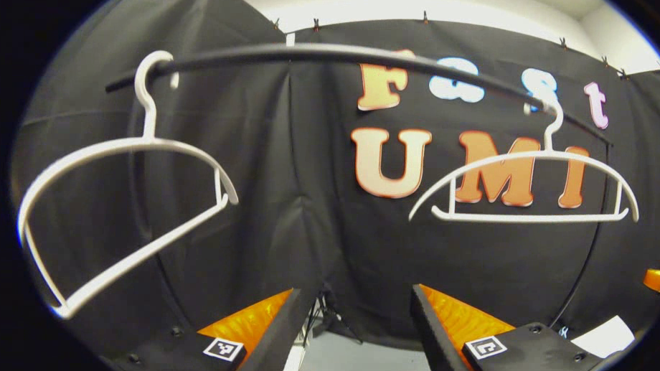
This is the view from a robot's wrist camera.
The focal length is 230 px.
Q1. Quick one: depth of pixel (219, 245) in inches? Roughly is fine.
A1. 26 inches.

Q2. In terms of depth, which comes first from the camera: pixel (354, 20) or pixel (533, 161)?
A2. Pixel (533, 161).

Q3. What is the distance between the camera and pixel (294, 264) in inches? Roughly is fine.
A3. 42 inches.

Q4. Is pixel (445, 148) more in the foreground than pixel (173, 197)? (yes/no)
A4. No.

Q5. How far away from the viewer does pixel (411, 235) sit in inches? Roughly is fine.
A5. 38 inches.

